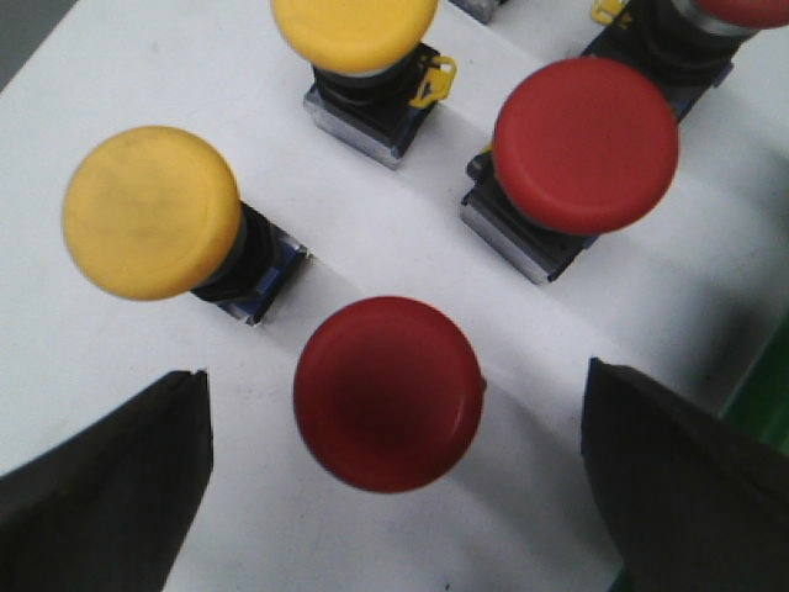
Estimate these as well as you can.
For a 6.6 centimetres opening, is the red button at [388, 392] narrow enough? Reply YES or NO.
YES
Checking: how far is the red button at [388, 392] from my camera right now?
Roughly 4.7 inches
